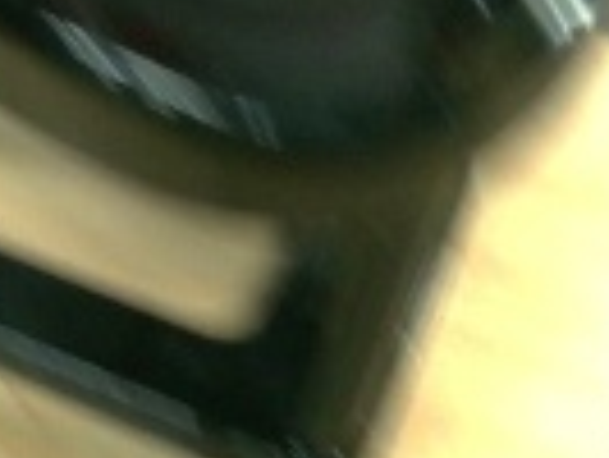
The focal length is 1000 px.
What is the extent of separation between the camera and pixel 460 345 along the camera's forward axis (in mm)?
261

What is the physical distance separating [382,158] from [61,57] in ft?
0.167

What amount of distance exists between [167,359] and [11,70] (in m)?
0.091

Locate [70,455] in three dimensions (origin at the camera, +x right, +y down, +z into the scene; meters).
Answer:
(-0.052, 0.050, 0.215)

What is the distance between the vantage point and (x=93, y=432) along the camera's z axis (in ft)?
0.724

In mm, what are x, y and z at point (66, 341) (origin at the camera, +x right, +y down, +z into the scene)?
(-55, 26, 225)

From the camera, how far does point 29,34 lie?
0.152 meters

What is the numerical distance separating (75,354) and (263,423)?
0.149 ft

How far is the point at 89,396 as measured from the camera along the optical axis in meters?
0.221

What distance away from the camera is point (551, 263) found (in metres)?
0.290

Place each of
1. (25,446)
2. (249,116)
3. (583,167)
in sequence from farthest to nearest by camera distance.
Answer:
1. (583,167)
2. (25,446)
3. (249,116)

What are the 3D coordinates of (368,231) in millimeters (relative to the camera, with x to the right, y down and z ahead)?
(11, 1, 185)

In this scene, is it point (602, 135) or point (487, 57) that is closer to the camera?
point (487, 57)

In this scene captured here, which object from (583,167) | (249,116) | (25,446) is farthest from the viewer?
(583,167)

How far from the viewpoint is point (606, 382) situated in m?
0.261

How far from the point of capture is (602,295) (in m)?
0.284

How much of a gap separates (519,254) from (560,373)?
0.137ft

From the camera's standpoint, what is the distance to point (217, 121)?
0.151 m

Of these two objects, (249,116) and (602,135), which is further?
(602,135)

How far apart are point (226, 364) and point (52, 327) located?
0.136 feet

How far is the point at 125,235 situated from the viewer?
0.883 ft

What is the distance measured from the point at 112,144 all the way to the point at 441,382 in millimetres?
125

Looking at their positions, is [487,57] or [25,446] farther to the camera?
[25,446]
